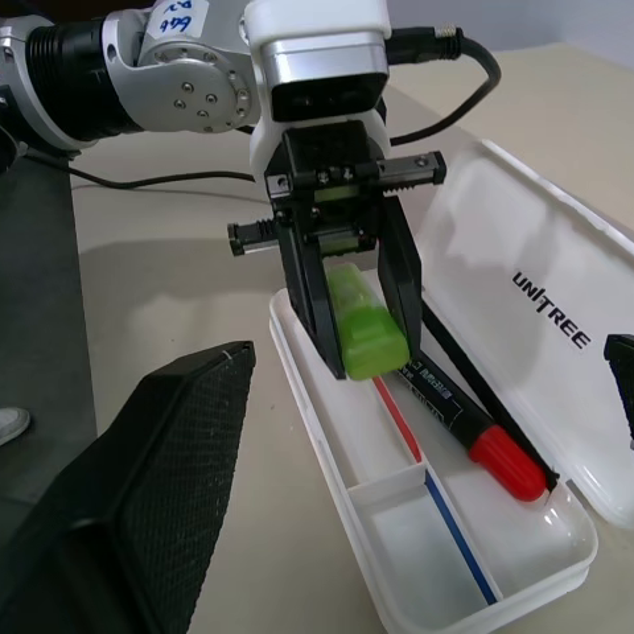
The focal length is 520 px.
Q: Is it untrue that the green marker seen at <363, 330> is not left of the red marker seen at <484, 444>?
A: yes
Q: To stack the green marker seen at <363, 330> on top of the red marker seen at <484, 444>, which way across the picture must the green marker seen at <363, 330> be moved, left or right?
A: right
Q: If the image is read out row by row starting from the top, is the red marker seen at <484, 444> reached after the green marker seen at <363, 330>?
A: yes
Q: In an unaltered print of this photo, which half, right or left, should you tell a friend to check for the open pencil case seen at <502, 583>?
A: right
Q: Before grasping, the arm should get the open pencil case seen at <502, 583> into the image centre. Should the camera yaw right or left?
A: right
